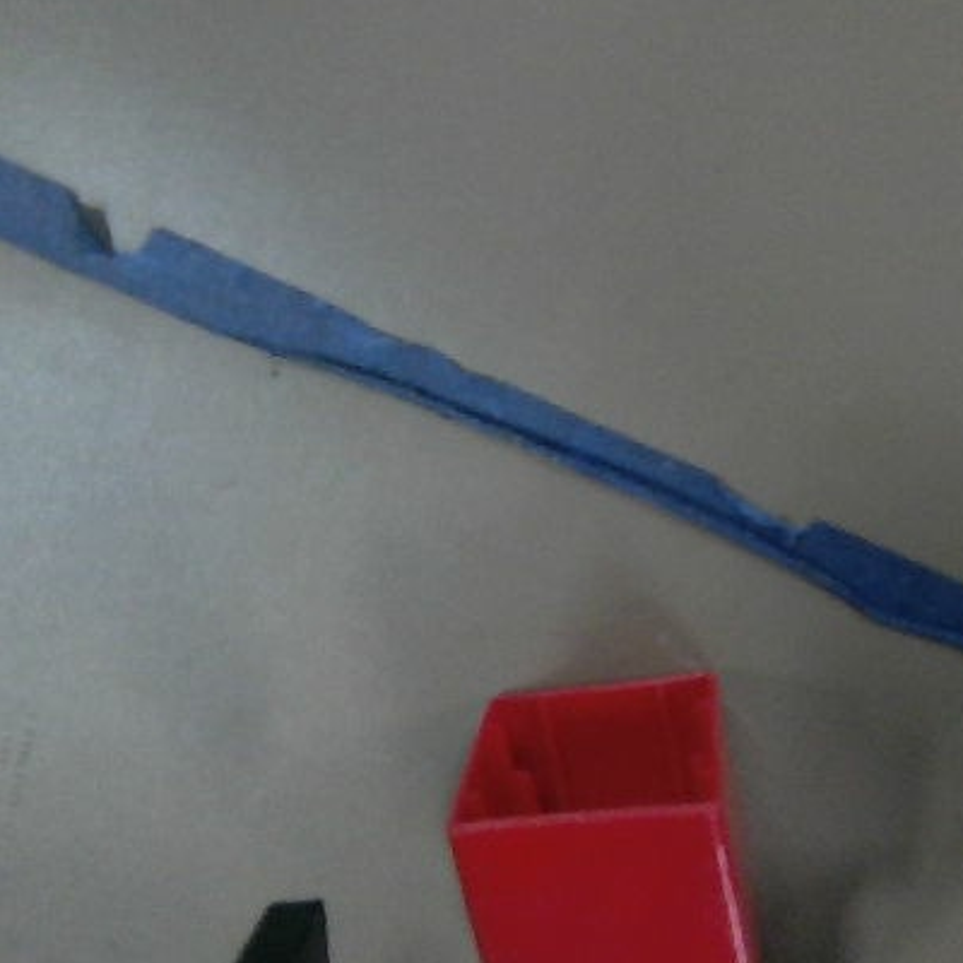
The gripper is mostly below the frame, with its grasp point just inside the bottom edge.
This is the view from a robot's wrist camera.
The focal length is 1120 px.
(1) How far to the side of the end effector does the red block lie? (in inches) Number only. Positive means right.
Solution: -0.4
(2) camera to the red block distance pls
(in inches) Number only.
Solution: 4.8
(3) As seen by the hand camera, should the hand move up or down to line up on the red block?
Solution: up
